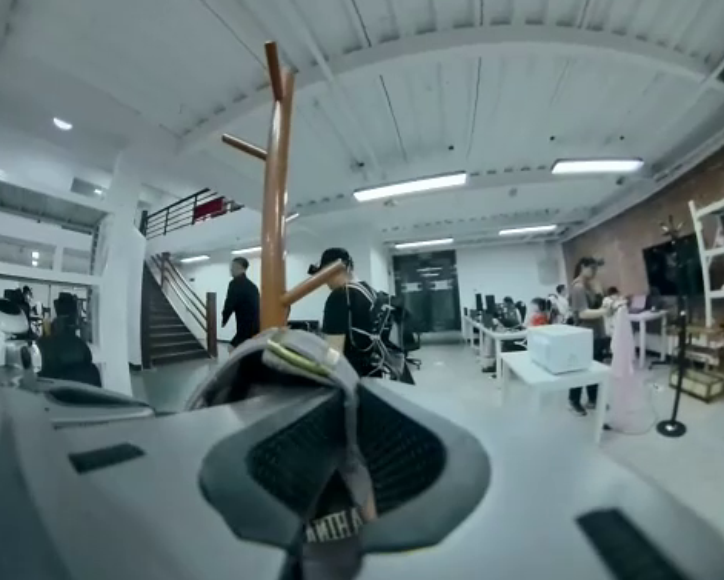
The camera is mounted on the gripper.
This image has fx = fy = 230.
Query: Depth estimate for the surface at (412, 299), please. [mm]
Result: 5494 millimeters.
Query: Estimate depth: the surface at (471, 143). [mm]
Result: 2018 millimeters.
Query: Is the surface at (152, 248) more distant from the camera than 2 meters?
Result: Yes.
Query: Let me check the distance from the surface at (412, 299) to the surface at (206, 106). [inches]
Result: 202.9 inches.
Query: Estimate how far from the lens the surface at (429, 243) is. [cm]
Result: 468.2 centimeters.
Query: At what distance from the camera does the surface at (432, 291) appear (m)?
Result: 5.355 meters.
